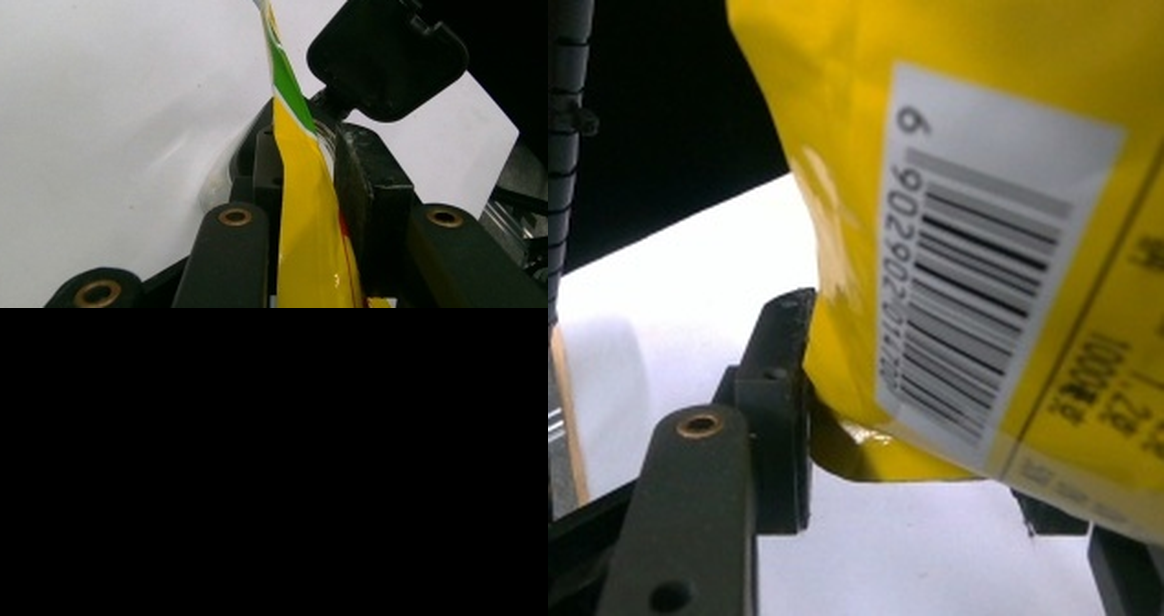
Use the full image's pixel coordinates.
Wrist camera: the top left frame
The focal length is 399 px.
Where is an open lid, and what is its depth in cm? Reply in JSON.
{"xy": [385, 48], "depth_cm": 21.9}
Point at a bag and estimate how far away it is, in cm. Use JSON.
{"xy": [308, 233], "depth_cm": 8.4}
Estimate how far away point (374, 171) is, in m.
0.084
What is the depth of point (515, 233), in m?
1.358
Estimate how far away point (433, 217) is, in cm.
7.5
